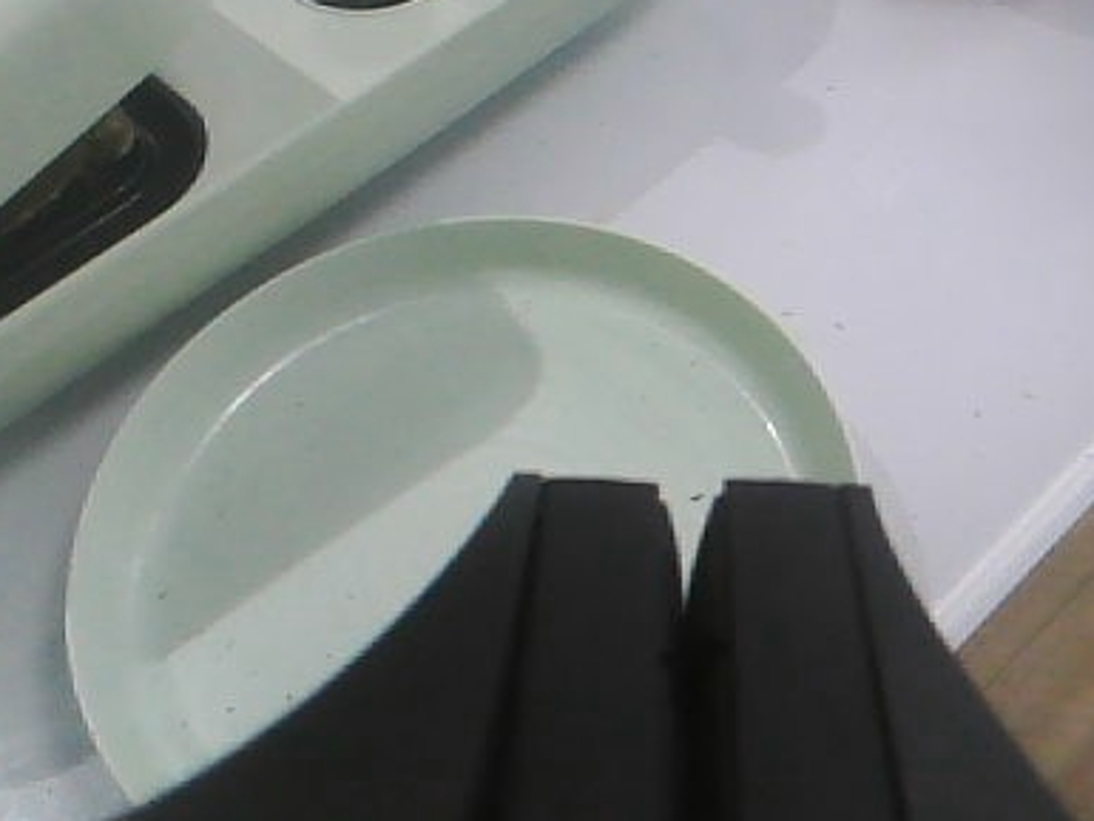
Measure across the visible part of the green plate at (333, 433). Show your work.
Physical size ~ 17.7 cm
Opposite edges: (70, 599), (744, 298)
Size in pixels = sqrt((744 - 70)**2 + (599 - 298)**2) = 738 px
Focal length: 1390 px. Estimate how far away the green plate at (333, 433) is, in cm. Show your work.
Distance = focal length * physical size / size in pixels = 1390 * 17.7 / 738 = 33.3 cm
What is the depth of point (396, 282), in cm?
38.5
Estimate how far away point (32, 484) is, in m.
0.359
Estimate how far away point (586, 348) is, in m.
0.381
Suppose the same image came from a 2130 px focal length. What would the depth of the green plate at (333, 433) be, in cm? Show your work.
Distance = focal length * physical size / size in pixels = 2130 * 17.7 / 738 = 51.1 cm
